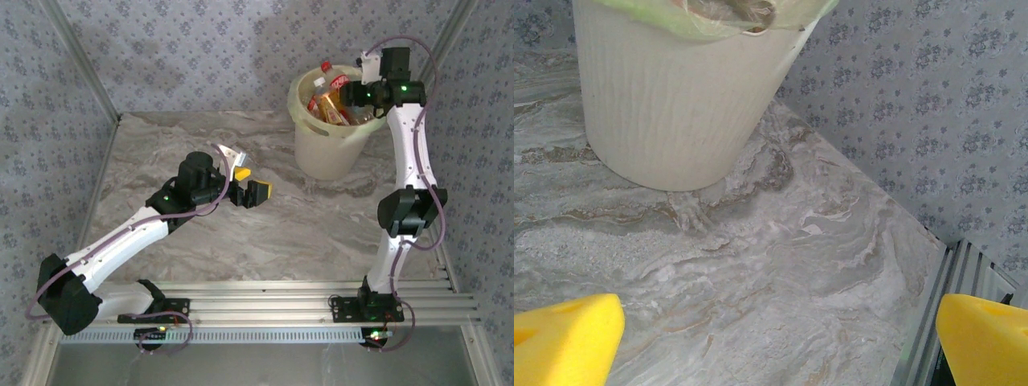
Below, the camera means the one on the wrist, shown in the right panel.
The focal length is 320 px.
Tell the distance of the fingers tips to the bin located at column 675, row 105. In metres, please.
Approx. 0.267 meters

